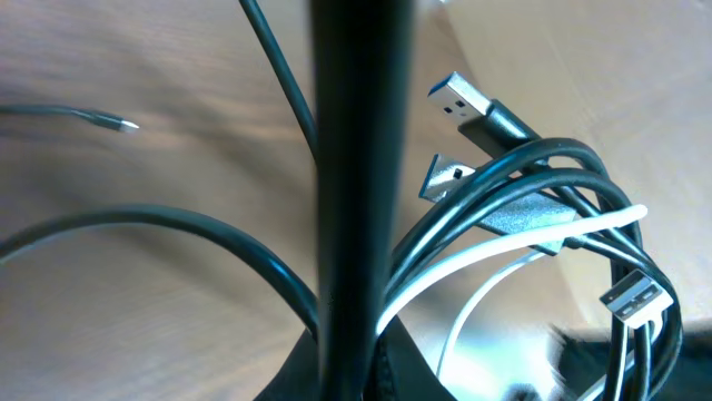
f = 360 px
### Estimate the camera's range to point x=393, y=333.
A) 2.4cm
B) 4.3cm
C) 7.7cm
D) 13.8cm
C) 7.7cm

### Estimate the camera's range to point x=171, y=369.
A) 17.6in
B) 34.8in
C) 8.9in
C) 8.9in

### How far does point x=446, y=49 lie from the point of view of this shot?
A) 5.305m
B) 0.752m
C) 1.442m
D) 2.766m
B) 0.752m

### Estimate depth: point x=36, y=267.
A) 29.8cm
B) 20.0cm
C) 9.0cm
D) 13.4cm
B) 20.0cm

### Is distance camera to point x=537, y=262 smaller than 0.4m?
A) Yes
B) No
B) No

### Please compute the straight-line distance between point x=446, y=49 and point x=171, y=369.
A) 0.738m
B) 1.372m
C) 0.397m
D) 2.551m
A) 0.738m

